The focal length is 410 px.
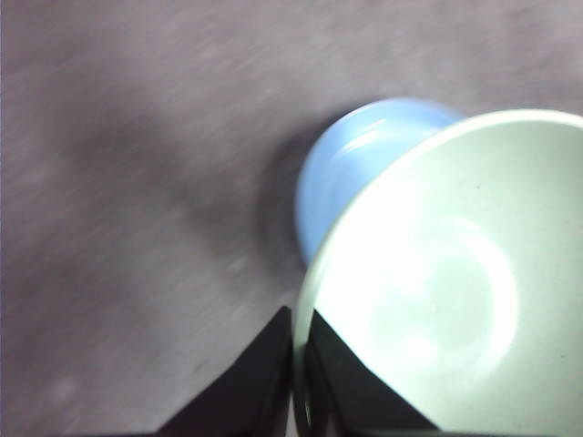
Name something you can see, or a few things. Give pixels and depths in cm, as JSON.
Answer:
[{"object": "blue plate", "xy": [351, 164], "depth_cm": 33.7}, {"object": "green bowl", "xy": [455, 290], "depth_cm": 16.8}]

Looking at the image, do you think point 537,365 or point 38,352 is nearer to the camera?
point 537,365

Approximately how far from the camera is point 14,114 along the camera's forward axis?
28.3 centimetres

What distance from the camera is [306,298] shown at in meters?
0.105

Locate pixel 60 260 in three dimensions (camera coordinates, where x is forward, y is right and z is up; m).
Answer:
(0.266, -0.152, -0.027)

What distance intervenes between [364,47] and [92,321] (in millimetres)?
316

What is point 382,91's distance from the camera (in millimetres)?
373

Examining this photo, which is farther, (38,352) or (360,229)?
(38,352)

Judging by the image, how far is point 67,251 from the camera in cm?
26.8

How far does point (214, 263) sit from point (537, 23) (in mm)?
438

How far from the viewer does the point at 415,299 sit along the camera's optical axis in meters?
0.166

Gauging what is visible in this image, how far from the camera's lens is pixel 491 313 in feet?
0.552

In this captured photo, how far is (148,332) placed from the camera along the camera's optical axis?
267mm

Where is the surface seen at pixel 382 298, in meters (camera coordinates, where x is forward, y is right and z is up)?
(0.163, 0.033, -0.031)

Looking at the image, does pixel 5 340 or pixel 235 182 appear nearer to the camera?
pixel 5 340

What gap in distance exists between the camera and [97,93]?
0.994ft

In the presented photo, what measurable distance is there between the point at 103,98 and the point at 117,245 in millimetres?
110

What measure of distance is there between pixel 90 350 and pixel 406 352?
0.195 meters
